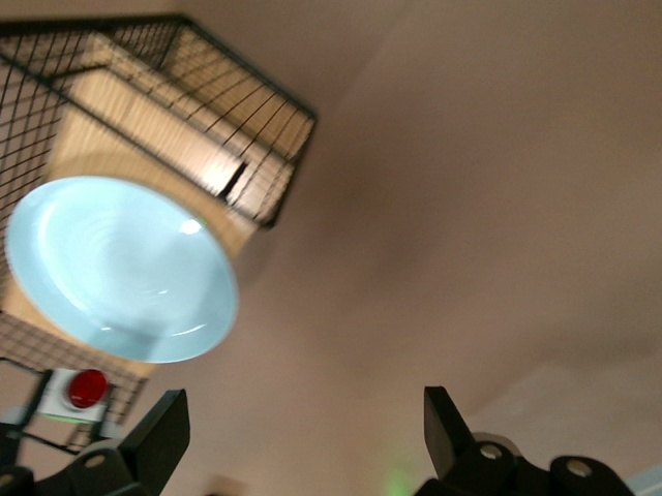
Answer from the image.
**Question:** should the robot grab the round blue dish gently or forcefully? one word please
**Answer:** gently

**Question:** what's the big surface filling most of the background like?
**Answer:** plain, smooth and brownish-beige

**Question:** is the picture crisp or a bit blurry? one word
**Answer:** blurry

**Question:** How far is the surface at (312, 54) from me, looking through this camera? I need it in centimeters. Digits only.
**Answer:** 38.8

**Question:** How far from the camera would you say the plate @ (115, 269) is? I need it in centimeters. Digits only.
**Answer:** 34.1

